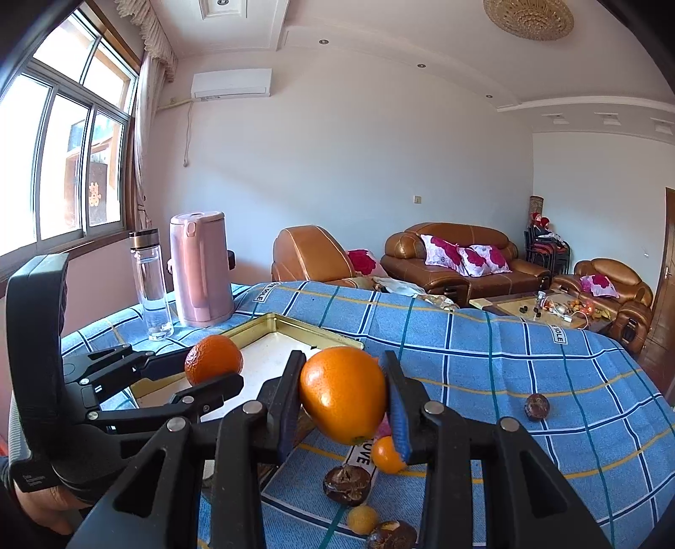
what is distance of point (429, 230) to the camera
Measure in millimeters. About 2722mm from the camera.
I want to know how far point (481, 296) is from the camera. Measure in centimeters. Looks like 220.4cm.
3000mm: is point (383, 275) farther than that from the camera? no
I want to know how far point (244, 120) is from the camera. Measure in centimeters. About 202.2cm from the camera.
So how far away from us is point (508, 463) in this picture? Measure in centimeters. Looks like 4.8cm.
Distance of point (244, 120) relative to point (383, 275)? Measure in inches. Around 79.7in.
